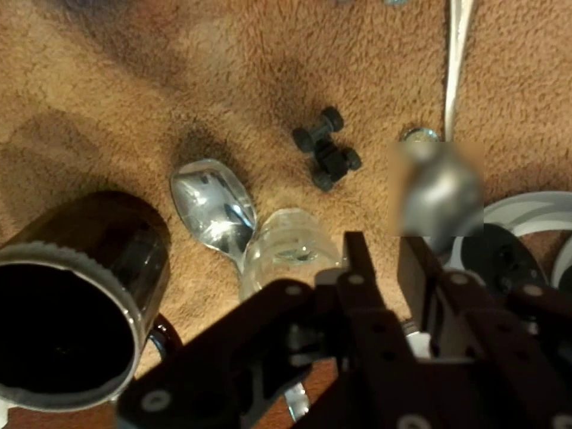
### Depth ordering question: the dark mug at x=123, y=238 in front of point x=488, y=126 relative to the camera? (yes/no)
yes

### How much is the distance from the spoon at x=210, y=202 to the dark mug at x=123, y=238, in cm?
4.6 centimetres

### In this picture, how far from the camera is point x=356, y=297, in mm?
117 millimetres

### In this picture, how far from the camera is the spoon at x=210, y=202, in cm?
22.2 centimetres

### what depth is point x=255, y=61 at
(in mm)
208 millimetres

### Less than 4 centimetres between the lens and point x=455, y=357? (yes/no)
no

